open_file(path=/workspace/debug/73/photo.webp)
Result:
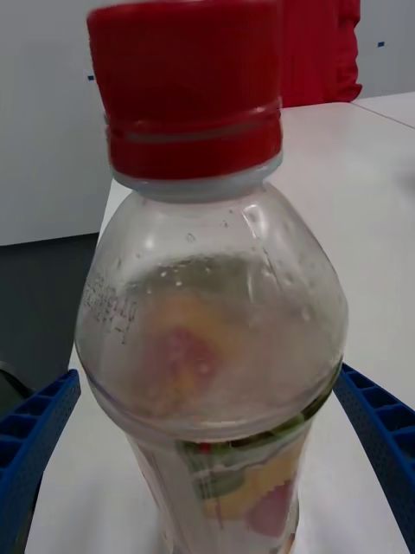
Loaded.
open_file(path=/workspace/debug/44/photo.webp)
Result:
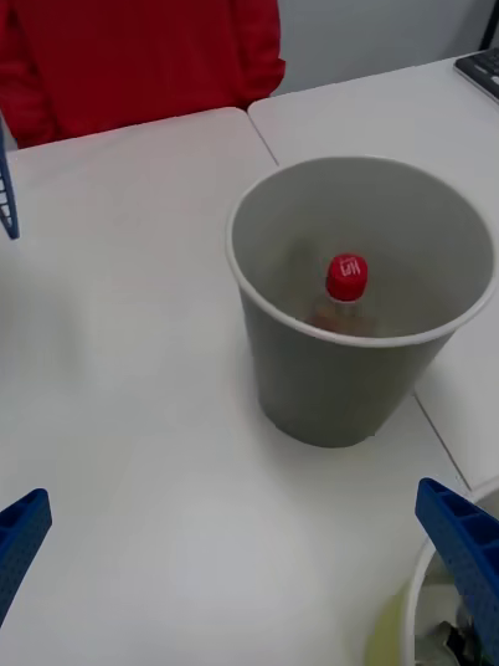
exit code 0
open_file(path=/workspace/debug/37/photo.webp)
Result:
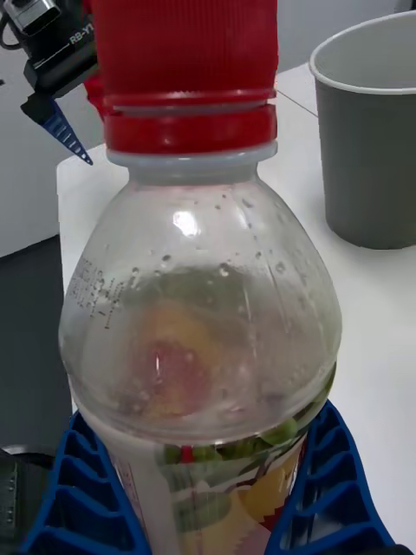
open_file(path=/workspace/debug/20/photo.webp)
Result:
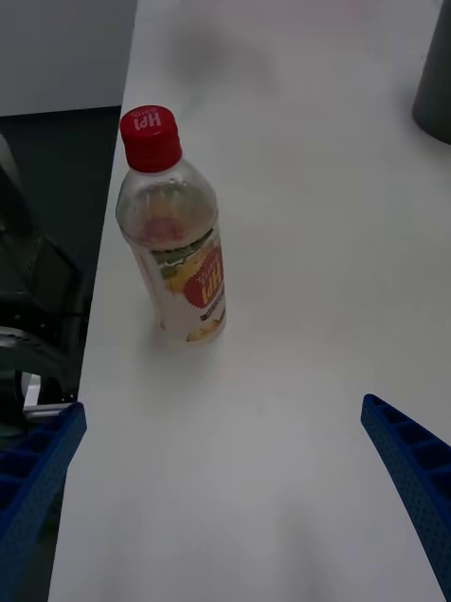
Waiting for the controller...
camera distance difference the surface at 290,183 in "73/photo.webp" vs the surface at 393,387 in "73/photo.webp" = 28 cm
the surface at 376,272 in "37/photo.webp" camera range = 46 cm
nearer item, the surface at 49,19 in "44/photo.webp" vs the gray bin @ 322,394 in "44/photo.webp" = the gray bin @ 322,394 in "44/photo.webp"
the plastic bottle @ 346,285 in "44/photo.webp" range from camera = 38 cm
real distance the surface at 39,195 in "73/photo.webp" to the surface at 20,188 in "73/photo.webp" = 9 cm
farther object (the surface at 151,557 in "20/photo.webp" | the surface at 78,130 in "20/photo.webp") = the surface at 78,130 in "20/photo.webp"
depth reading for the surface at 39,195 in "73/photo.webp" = 178 cm
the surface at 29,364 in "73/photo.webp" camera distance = 126 cm
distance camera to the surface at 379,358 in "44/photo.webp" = 33 cm
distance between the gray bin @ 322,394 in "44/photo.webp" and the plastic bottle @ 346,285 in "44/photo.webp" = 9 cm
